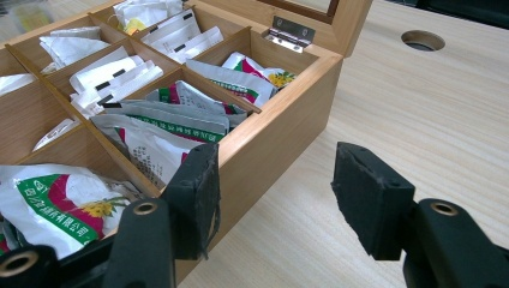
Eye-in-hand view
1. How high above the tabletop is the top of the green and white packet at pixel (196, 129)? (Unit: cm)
8.1 cm
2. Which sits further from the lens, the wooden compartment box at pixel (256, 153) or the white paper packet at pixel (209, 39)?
the white paper packet
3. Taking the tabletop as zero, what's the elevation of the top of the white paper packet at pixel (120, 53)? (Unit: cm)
7.0 cm
